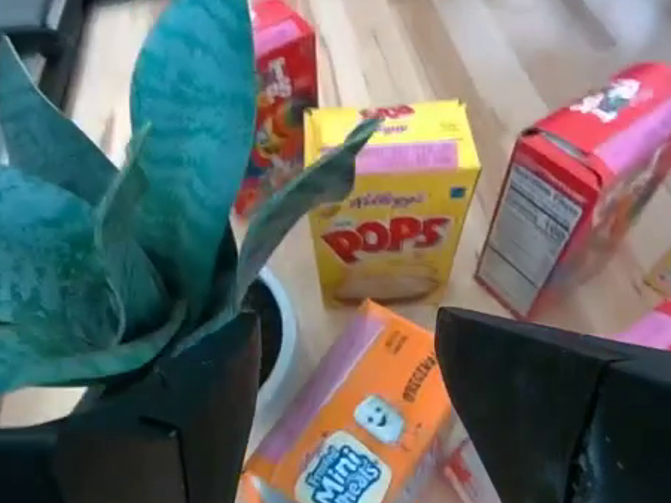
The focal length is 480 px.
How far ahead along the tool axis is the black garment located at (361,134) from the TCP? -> The camera can't see the black garment from here.
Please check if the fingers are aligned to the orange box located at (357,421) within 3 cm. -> No
